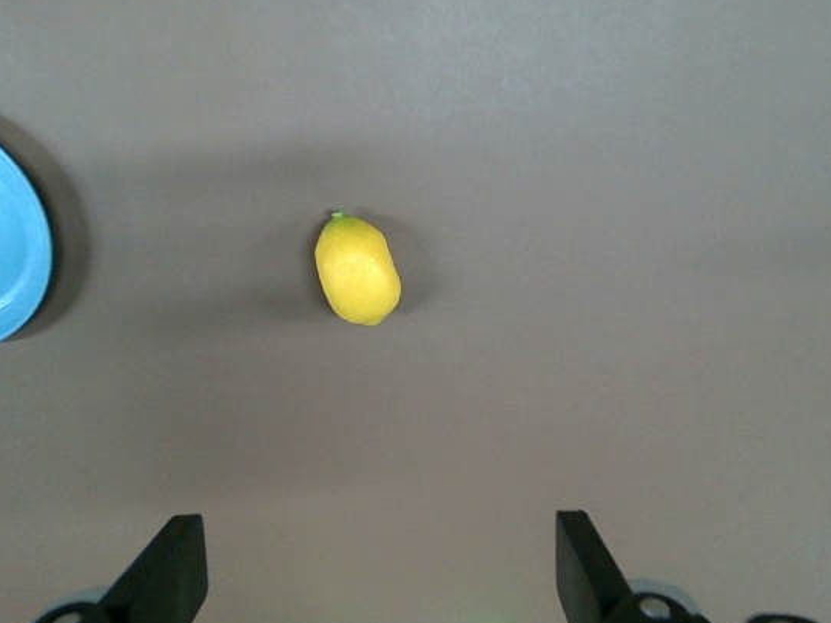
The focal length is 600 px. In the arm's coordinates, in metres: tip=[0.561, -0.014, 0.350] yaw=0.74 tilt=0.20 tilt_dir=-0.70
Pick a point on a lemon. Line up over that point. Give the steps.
Lemon: at (358, 273)
Spot straight below the gripper: (391, 251)
Offset right in the image ≈ -0.024 m
Offset up in the image ≈ -0.010 m
Image right, in the arm's axes = (cos(yaw), sin(yaw)) = (cos(0.74), sin(0.74)) = (0.738, 0.674)
Image up, in the arm's axes = (-sin(yaw), cos(yaw)) = (-0.674, 0.738)
Move = offset right × image right + offset up × image up = -0.024 × (0.738, 0.674) + (-0.010) × (-0.674, 0.738) = (-0.011, -0.024) m
Goal = tip + move = (0.561, -0.014) + (-0.011, -0.024) = (0.550, -0.038) m
Distance to move = √((-0.011)² + (-0.024)²) = 0.026 m
Lined up before moving (within 0.02 m)? 0.026 ≥ 0.02, so no
